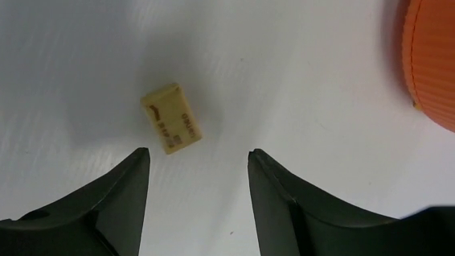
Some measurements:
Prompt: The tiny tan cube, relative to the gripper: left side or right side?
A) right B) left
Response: B

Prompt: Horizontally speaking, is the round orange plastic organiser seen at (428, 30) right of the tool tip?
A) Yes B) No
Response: A

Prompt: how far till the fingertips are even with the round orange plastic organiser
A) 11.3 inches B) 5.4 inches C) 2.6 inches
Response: C

